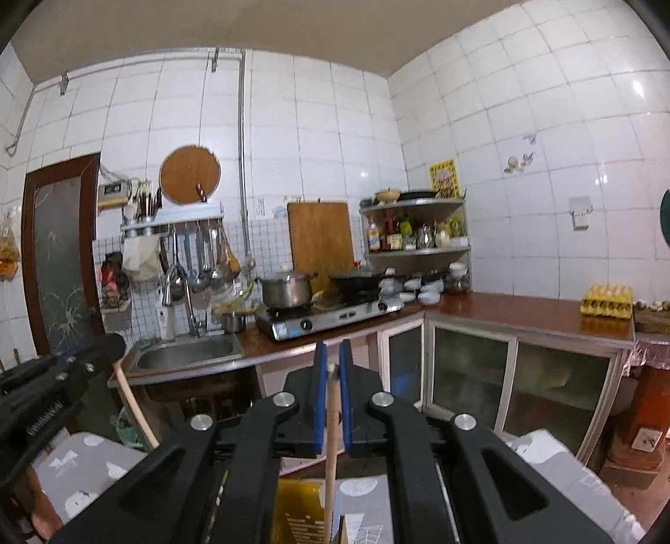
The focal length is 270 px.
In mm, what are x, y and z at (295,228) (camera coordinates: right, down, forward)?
(-240, -269, 1613)

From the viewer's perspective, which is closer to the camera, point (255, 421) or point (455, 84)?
point (255, 421)

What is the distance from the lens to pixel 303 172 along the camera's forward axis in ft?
5.436

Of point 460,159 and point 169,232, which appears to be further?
point 460,159

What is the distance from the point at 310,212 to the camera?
5.451ft

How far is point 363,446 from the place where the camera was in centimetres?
6.4

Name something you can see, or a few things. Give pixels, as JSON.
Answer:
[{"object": "chopstick", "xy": [329, 461]}, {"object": "yellow egg tray", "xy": [608, 299]}]

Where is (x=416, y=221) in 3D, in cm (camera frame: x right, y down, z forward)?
(59.1, -37.0, 186.0)

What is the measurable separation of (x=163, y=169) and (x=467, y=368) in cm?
196.3

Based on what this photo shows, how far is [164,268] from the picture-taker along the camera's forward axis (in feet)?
3.986

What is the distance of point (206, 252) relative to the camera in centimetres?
133.8

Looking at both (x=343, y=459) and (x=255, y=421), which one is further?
(x=343, y=459)

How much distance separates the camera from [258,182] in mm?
1514

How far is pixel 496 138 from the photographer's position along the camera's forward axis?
1336mm

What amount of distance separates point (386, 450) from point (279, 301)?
118.5 cm

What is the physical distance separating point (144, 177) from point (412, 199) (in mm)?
1653

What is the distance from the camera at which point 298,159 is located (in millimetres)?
1642

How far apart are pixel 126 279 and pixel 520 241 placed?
2.230m
